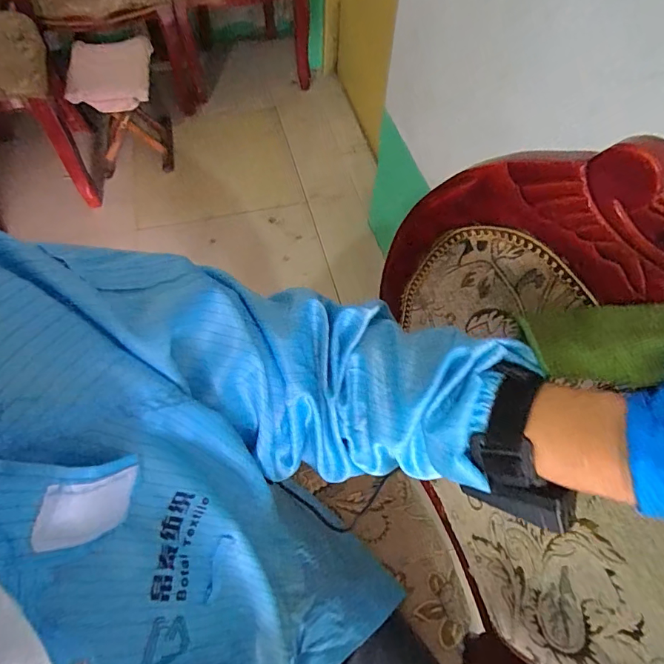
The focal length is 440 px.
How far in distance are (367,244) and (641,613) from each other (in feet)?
4.564

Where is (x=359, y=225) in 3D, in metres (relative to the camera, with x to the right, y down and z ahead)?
(0.098, -0.387, 1.603)

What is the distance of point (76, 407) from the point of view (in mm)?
173

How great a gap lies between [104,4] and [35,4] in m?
0.237

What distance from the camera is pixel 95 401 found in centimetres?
17.8

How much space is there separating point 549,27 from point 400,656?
50.71 inches

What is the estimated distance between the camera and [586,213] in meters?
0.286

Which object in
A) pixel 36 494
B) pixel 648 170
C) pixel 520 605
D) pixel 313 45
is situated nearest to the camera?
pixel 36 494

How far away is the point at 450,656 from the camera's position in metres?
0.568

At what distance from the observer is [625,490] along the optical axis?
232 mm

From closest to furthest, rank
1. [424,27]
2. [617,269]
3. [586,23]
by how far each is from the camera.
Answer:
[617,269]
[586,23]
[424,27]

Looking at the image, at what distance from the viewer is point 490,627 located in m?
0.525

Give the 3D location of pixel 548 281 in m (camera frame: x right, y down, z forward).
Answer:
(0.158, -0.037, 0.322)

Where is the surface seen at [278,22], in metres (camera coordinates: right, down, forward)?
(-0.277, -1.598, 2.277)

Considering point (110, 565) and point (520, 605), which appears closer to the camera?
point (110, 565)

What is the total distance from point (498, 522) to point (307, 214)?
4.419ft

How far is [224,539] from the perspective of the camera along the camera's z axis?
0.228m

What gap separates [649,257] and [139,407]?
29.6 centimetres

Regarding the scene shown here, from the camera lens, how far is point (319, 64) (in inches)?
90.78

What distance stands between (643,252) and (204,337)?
265 millimetres

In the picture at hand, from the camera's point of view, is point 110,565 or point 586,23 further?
point 586,23

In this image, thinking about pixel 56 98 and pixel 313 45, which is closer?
pixel 56 98

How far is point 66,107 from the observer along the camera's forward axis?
1.551 metres
